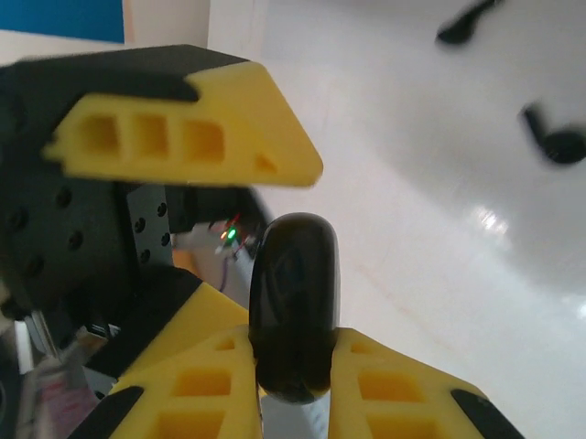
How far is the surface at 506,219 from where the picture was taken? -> About 6.6 inches.
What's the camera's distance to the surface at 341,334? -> About 3.3 inches.
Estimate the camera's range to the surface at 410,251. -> About 8.8 inches.
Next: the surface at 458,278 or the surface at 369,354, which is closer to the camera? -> The surface at 369,354.
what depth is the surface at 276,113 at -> About 3.7 inches.
